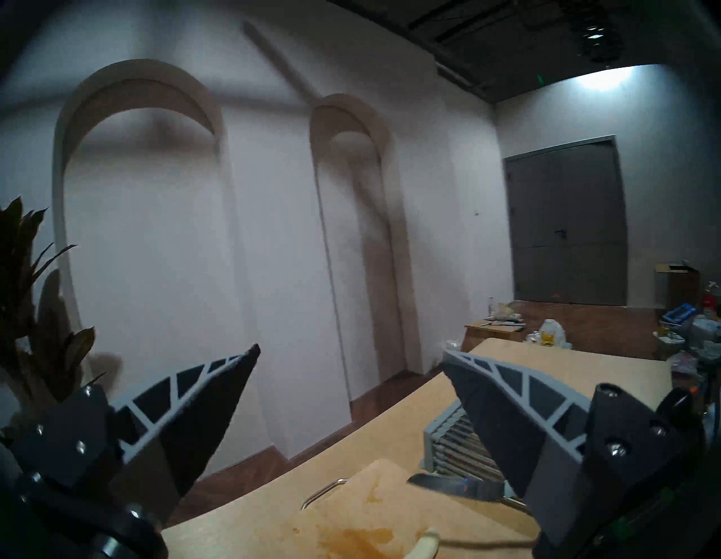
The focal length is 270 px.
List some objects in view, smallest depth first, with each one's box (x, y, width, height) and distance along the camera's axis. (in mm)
- small wooden table: [163, 338, 508, 221]; 357 mm
- wooden cutting board: [246, 459, 288, 100]; 363 mm
- gray dish rack: [420, 400, 108, 113]; 415 mm
- white plastic bag: [539, 319, 28, 28]; 1723 mm
- gray double door: [505, 140, 122, 165]; 3356 mm

